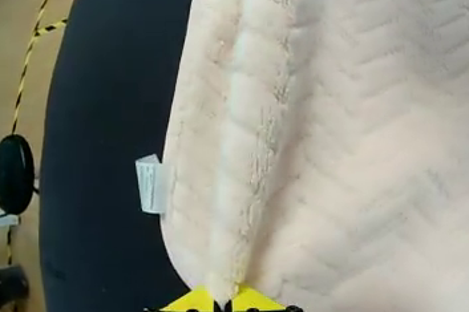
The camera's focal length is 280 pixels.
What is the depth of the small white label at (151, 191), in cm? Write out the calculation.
Physical span ≈ 3.8 cm
Edge pixels: (147, 156), (154, 214)
Span in pixels = √((154 − 147)² + (214 − 156)²) = 58 px
Distance from the camera = focal length × physical span / span in pixels = 280 × 3.8 / 58 = 18.3 cm
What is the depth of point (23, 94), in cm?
128.1
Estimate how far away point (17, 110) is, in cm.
129.5
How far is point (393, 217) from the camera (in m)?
0.109
